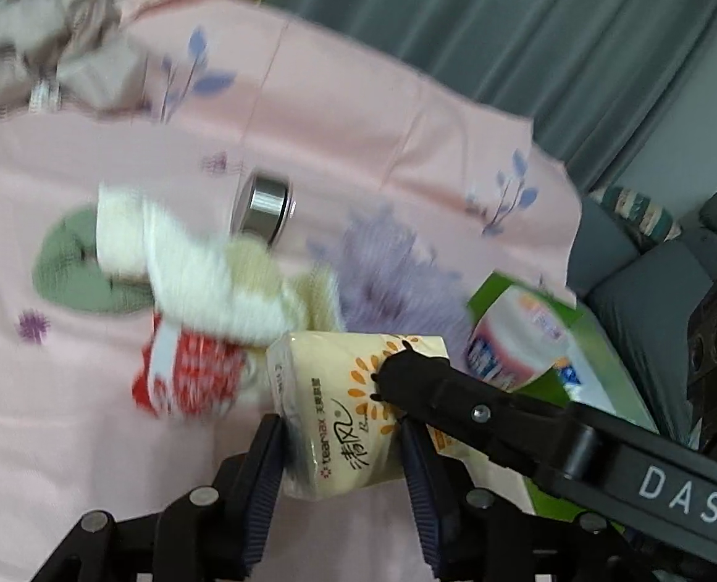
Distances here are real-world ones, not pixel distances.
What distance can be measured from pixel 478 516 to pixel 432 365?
2.06 inches

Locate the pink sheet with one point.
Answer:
(9, 482)

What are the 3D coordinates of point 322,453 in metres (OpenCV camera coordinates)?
(-0.010, 0.046, 0.100)

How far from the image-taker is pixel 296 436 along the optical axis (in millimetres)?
103

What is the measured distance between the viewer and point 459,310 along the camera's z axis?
24.4 centimetres

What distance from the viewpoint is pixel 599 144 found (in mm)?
1191

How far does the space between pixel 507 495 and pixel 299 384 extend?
227mm

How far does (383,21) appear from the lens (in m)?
0.826

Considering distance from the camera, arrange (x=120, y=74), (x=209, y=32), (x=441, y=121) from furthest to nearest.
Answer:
1. (x=441, y=121)
2. (x=209, y=32)
3. (x=120, y=74)

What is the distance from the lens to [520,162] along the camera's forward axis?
2.132 ft

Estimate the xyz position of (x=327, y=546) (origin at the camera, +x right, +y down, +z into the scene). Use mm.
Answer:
(-16, 132, 165)

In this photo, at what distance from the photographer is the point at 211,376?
6.87 inches

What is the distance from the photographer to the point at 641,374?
2.209ft

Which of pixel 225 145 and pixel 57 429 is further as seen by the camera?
pixel 225 145

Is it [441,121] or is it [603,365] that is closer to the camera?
[603,365]

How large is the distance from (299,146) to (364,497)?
0.505 metres

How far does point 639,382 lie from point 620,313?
0.180 metres

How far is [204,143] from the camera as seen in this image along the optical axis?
428mm
